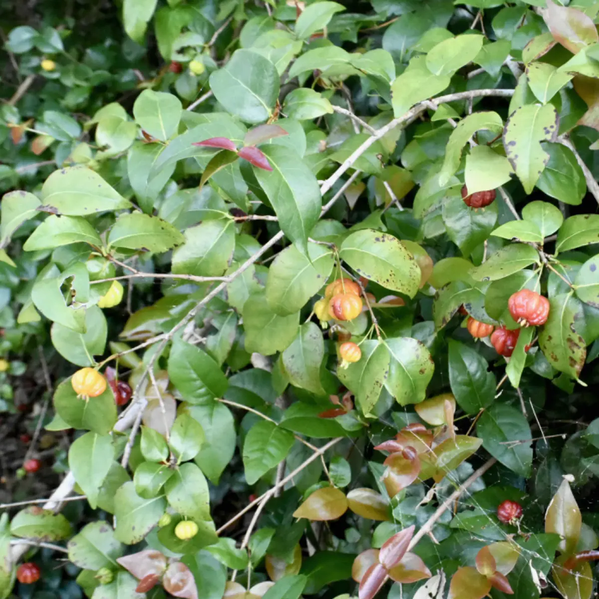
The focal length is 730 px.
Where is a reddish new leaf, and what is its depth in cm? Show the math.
Pixel: (144, 563)
Edge pixels: (117, 562), (165, 563)
Apparent size = sqrt((165 - 117)^2 + (563 - 562)^2) = 48 px
True size: about 3.3 cm
Depth = focal length * true size / apparent size = 730 * 3.3 / 48 = 50.2 cm
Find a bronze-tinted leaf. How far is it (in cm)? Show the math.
Pixel: (564, 518)
Edge pixels: (563, 479), (568, 553)
Apparent size = sqrt((568 - 563)^2 + (553 - 479)^2) = 74 px
True size: about 4.5 cm
Depth = focal length * true size / apparent size = 730 * 4.5 / 74 = 44.4 cm
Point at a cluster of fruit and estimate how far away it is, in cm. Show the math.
Pixel: (520, 313)
Edge pixels: (476, 338), (547, 299)
Apparent size = sqrt((547 - 476)^2 + (338 - 299)^2) = 81 px
True size: about 4.3 cm
Depth = focal length * true size / apparent size = 730 * 4.3 / 81 = 38.8 cm
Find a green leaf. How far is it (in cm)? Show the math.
Pixel: (290, 192)
Edge pixels: (275, 144), (306, 252)
Apparent size = sqrt((306 - 275)^2 + (252 - 144)^2) = 112 px
True size: about 5.8 cm
Depth = focal length * true size / apparent size = 730 * 5.8 / 112 = 37.8 cm
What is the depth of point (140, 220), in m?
0.446
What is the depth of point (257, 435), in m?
0.507
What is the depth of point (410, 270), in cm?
41.7
